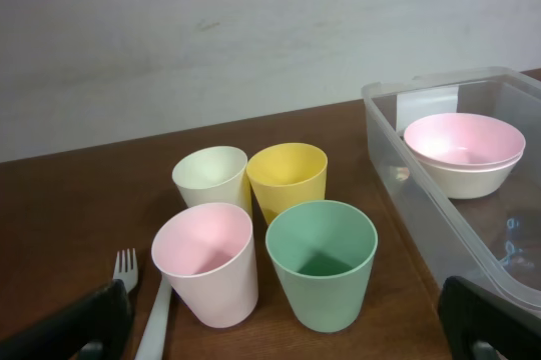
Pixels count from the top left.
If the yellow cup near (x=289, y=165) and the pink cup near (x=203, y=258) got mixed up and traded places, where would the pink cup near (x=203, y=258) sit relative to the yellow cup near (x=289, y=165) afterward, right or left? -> right
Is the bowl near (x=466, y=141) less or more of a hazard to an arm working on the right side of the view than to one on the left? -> more
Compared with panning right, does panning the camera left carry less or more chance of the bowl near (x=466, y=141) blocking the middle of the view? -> less
